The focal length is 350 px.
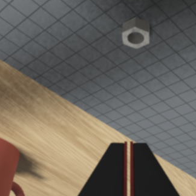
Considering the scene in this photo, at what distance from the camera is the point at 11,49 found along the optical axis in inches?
9.70

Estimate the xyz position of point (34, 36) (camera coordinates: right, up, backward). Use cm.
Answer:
(-4.2, 4.1, -23.2)

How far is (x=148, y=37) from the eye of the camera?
209 mm

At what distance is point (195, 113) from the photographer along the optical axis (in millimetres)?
286

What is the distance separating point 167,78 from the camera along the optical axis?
9.97 inches

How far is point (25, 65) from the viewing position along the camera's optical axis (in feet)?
0.848

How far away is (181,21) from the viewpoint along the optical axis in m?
0.207

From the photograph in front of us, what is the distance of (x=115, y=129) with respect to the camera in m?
0.323

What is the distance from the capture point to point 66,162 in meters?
0.398

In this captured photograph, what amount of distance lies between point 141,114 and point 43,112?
0.284ft

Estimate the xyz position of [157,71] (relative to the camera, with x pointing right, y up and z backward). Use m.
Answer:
(0.042, 0.019, -0.247)

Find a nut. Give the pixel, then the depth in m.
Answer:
[134, 38], 0.218 m
